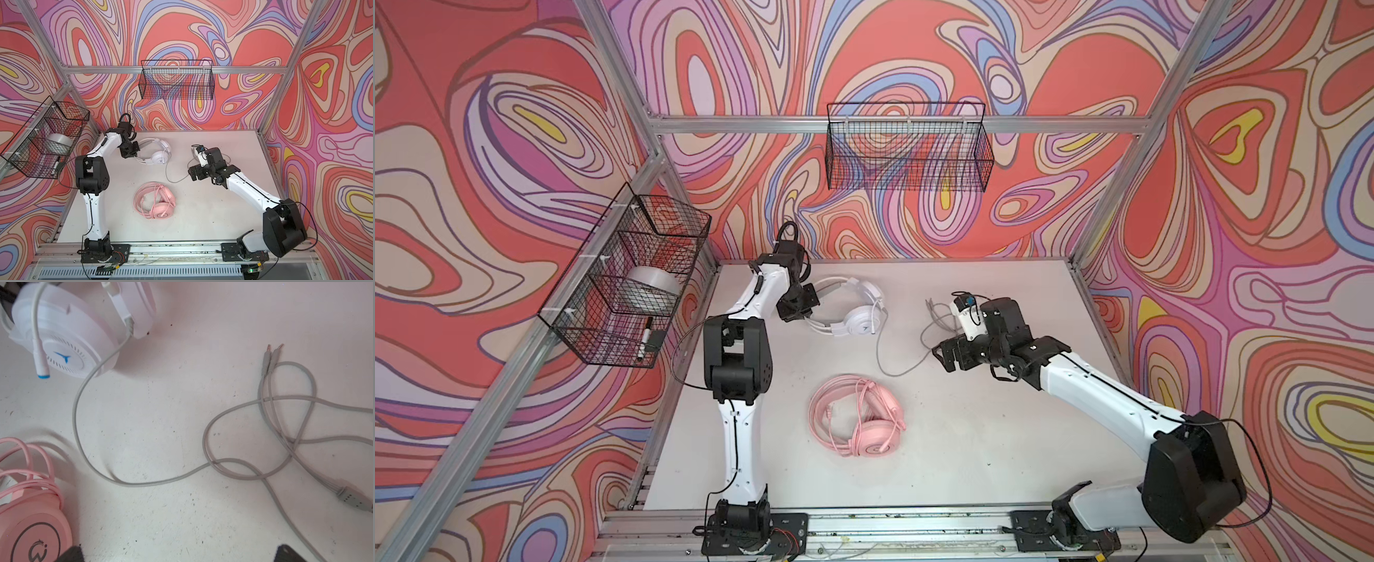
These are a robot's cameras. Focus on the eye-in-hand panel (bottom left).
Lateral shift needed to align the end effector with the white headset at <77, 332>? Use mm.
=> 105mm left or so.
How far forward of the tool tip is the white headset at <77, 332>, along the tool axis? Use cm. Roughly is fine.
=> 18cm along the approach axis.
